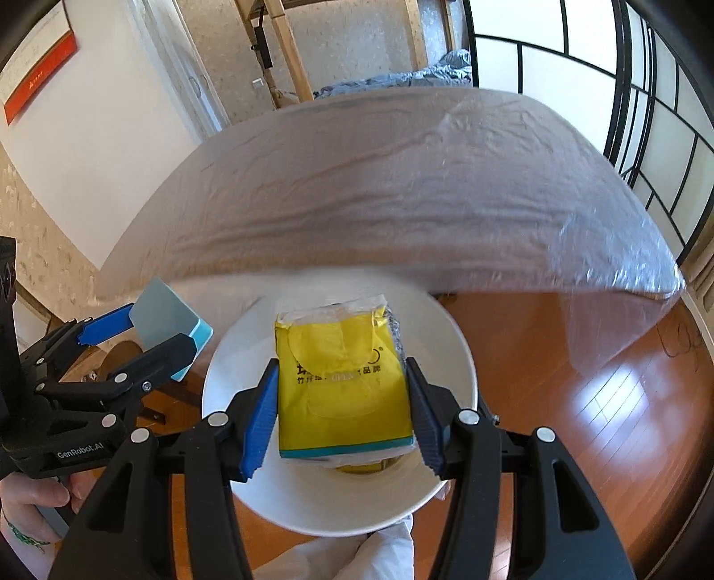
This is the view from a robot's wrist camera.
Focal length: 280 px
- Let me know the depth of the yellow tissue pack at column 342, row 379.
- 11.5 centimetres.
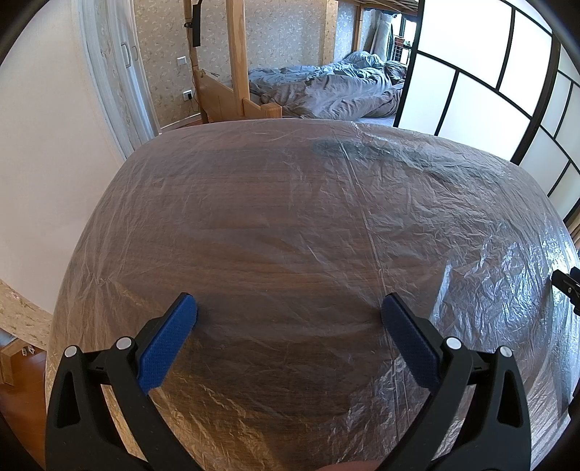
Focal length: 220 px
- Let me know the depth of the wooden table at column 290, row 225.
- 14.3 centimetres.
